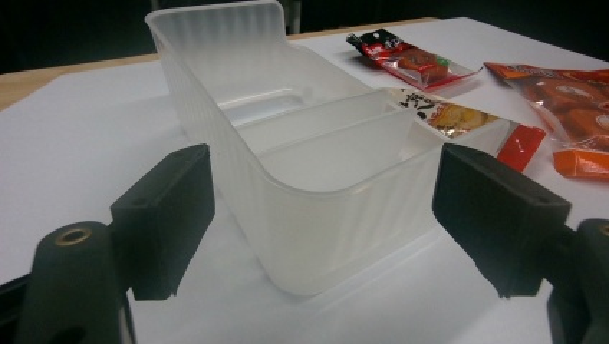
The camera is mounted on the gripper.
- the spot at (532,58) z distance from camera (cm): 48.2
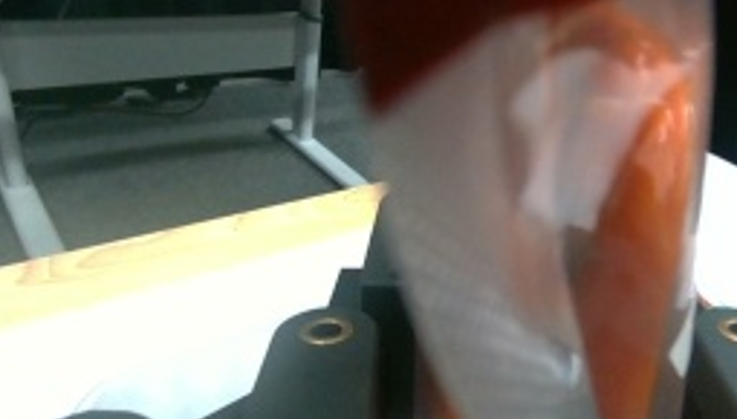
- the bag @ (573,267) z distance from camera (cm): 6.5
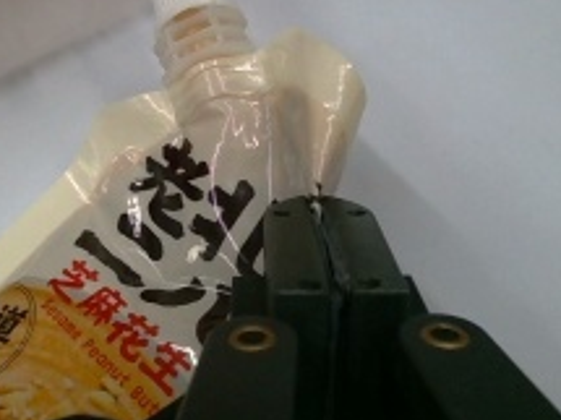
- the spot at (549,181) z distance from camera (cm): 15.2
